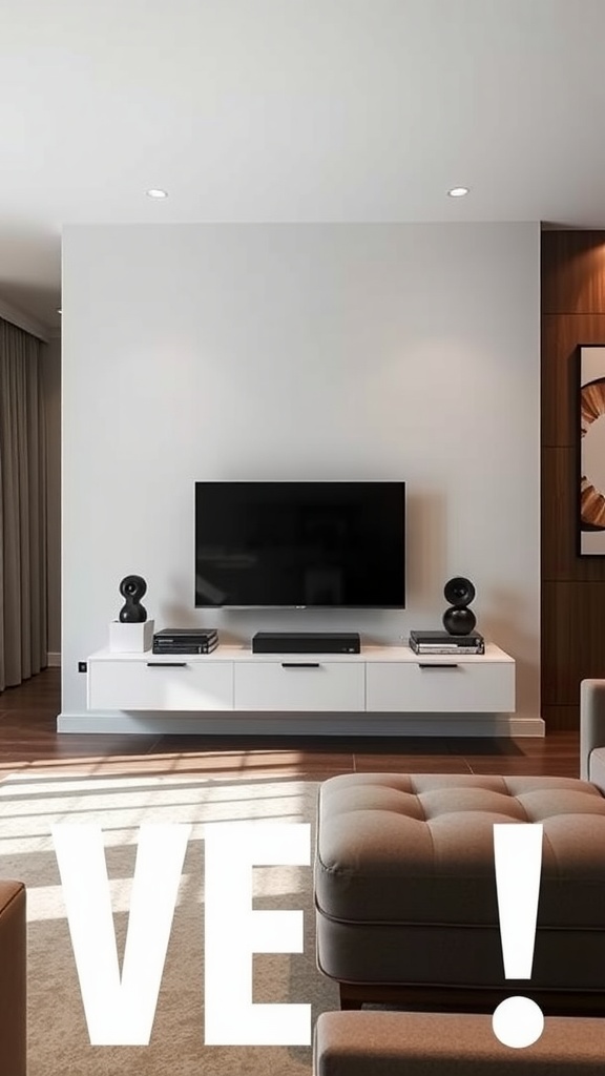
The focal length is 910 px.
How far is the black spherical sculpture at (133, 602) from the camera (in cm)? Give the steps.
Endpoints: (133, 574), (132, 624)
True size: about 25.0 cm
Size in the image = sqrt((133 - 132)^2 + (624 - 574)^2) = 50 px
Depth = focal length * true size / size in the image = 910 * 25.0 / 50 = 455.0 cm
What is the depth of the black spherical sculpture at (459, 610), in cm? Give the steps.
Endpoints: (459, 576), (459, 636)
True size: about 30.1 cm
Size in the image = 636 - 576 = 60 px
Depth = focal length * true size / size in the image = 910 * 30.1 / 60 = 456.5 cm
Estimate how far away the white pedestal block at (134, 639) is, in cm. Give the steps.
Endpoints: (109, 636), (153, 636)
True size: about 22.0 cm
Size in the image = 153 - 109 = 44 px
Depth = focal length * true size / size in the image = 910 * 22.0 / 44 = 455.0 cm
